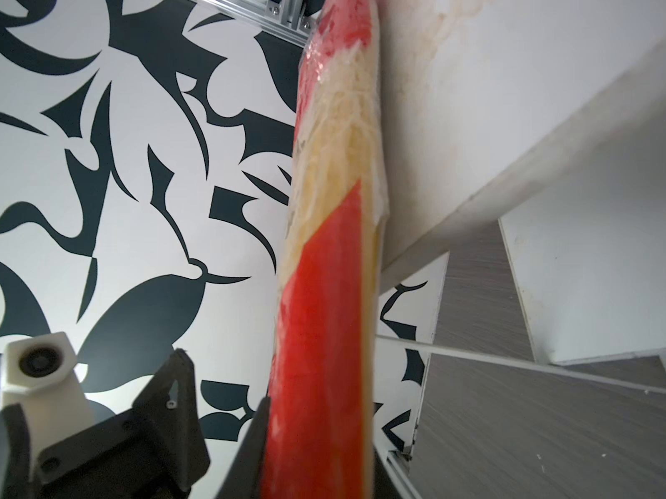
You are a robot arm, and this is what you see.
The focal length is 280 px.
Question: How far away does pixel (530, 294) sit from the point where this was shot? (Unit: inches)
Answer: 9.0 inches.

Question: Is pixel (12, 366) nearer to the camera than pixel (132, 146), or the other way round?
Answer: Pixel (12, 366).

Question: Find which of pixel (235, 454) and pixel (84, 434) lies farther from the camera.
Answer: Pixel (84, 434).

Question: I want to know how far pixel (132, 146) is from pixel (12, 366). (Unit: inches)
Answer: 15.9 inches.

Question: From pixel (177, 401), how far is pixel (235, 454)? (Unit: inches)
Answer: 4.6 inches.

